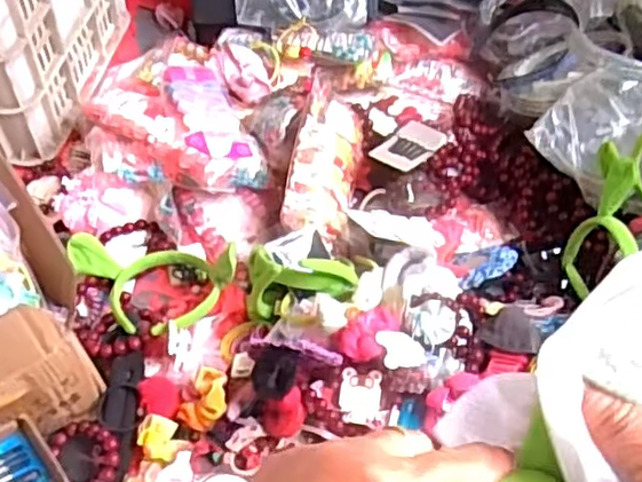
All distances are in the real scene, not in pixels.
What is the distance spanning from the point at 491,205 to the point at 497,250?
0.10 metres

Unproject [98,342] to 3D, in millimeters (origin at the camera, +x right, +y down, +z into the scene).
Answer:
(-248, 114, 835)

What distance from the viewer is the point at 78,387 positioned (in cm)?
72.3

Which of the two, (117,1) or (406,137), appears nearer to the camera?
(406,137)

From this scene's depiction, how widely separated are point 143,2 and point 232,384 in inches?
26.49

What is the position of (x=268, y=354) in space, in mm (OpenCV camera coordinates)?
(-52, 113, 746)

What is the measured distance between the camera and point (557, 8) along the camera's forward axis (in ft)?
3.42

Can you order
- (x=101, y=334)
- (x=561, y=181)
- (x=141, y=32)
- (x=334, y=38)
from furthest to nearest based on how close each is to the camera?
(x=141, y=32)
(x=334, y=38)
(x=561, y=181)
(x=101, y=334)

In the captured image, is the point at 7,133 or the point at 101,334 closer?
the point at 101,334

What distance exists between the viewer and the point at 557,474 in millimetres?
291

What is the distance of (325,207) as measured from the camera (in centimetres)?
91.7

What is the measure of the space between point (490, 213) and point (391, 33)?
0.31 meters

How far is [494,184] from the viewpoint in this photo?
1.00 m

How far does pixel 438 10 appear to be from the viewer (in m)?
1.15

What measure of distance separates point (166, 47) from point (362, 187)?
14.10 inches

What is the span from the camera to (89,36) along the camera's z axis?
107.0cm

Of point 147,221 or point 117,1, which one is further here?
point 117,1

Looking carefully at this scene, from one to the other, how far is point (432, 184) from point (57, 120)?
51.3 cm

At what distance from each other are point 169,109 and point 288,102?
0.18 meters

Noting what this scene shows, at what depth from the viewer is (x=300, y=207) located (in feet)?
2.94

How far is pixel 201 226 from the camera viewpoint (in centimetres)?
94.8

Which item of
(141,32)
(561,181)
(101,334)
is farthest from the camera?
(141,32)

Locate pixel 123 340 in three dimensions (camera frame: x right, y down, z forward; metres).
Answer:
(-0.215, 0.108, 0.814)
